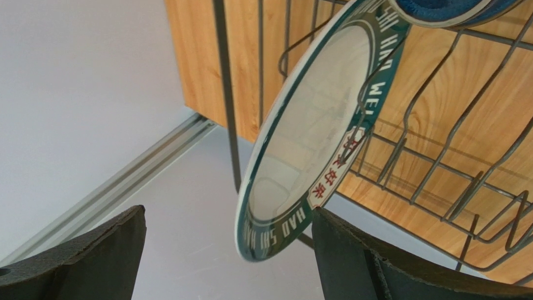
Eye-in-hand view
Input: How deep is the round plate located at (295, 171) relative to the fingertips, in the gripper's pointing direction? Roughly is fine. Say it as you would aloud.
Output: eighty-four millimetres
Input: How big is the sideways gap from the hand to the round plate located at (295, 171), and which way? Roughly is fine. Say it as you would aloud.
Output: right fifty-one millimetres
